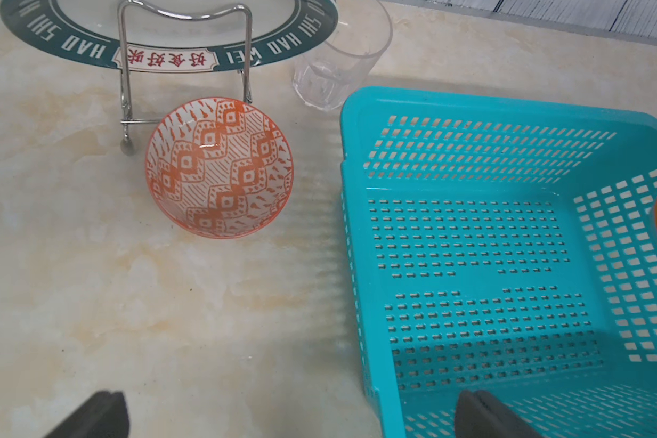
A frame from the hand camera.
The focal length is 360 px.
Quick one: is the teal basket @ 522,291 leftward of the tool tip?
nope
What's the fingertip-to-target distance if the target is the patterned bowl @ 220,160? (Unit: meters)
0.255
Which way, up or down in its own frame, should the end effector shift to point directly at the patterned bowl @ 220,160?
down
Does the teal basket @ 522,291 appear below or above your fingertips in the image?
above
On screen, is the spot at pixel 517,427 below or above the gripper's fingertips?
below
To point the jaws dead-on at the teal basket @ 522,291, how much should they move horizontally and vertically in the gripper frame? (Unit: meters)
right by 0.246 / down by 0.157
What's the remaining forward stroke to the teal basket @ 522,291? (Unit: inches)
8.8
